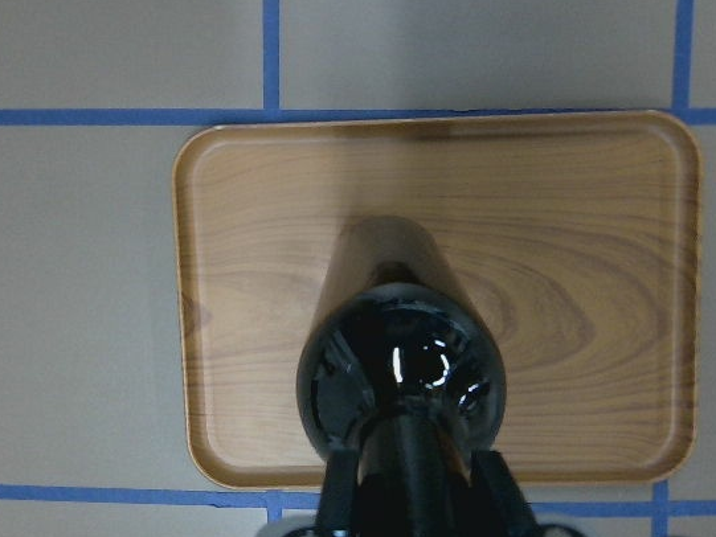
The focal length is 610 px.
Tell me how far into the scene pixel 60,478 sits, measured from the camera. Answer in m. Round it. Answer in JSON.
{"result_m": 0.40}
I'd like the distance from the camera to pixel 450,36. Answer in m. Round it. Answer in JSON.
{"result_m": 0.36}
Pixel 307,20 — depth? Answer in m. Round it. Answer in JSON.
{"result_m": 0.37}
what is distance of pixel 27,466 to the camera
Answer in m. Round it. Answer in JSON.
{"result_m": 0.40}
